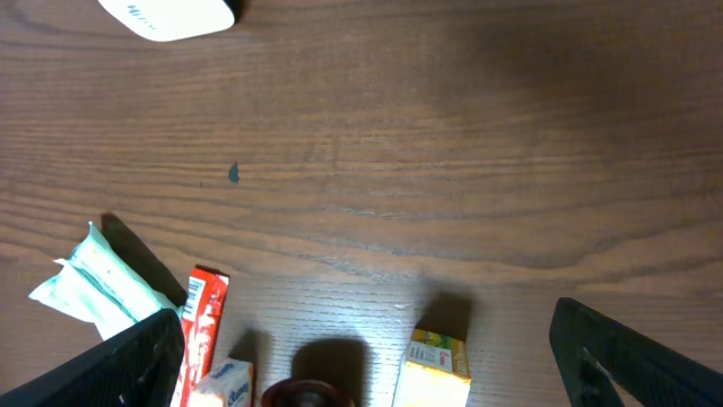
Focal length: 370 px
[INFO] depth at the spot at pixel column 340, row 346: 11in.
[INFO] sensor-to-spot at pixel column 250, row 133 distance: 12in.
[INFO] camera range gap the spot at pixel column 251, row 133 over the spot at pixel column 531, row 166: 2in.
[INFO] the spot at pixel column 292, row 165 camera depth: 11in.
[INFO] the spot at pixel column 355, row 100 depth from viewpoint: 11in.
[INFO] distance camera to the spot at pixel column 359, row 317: 11in.
